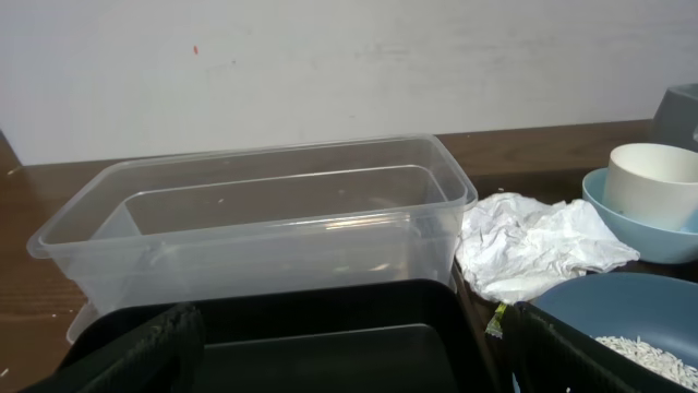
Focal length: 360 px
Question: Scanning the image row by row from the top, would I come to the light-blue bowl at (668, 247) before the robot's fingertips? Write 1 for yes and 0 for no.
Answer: 1

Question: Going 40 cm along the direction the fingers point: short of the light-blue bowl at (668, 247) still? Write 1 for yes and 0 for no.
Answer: 0

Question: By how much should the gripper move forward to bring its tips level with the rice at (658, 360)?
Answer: 9 cm

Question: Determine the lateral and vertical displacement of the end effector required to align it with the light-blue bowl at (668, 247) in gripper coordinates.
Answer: Right: 27 cm and down: 10 cm

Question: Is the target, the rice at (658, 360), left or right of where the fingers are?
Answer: Right

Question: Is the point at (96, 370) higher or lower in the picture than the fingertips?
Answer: Lower

